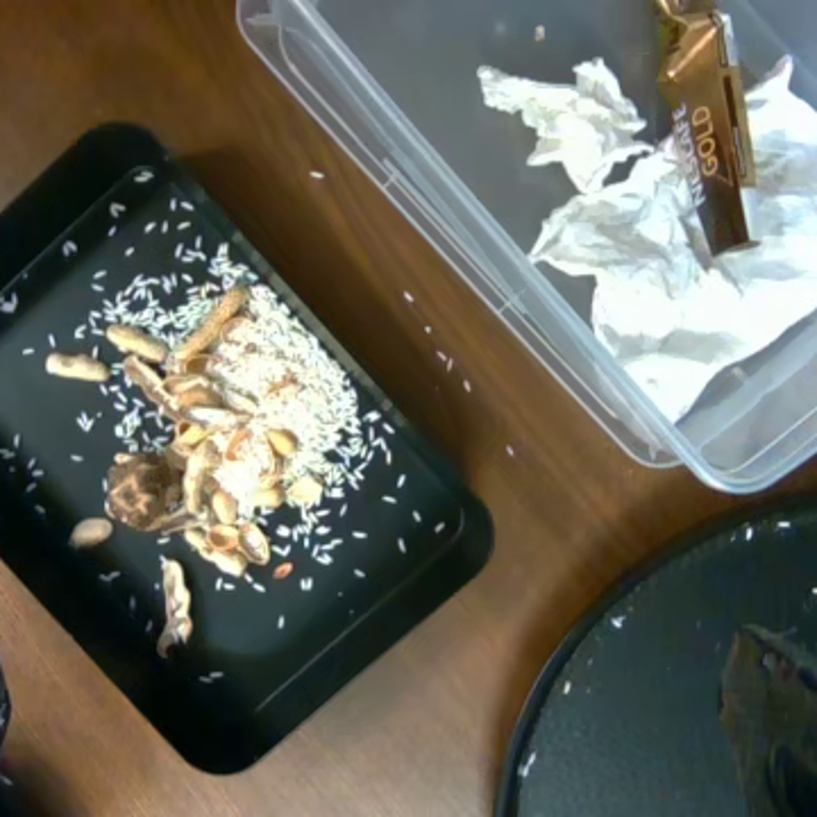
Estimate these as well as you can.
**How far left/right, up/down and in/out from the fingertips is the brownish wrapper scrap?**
Right: 0.151 m / up: 0.057 m / forward: 0.292 m

